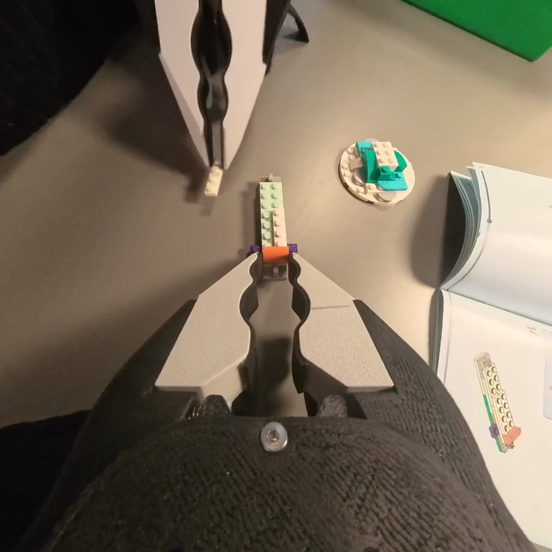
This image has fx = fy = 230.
<question>Give me the depth of the round model at 377,171. [centimetres]</question>
<answer>18.0</answer>
<question>Give me the depth of the strip at 279,226. [centimetres]</question>
<answer>15.4</answer>
<question>Give me the depth of the spot at 56,375. [centimetres]</question>
<answer>12.5</answer>
<question>Give me the depth of the spot at 277,267. [centimetres]</question>
<answer>15.1</answer>
<question>Give me the depth of the spot at 69,184. [centimetres]</question>
<answer>16.3</answer>
<question>Give me the depth of the spot at 126,291. [centimetres]</question>
<answer>14.4</answer>
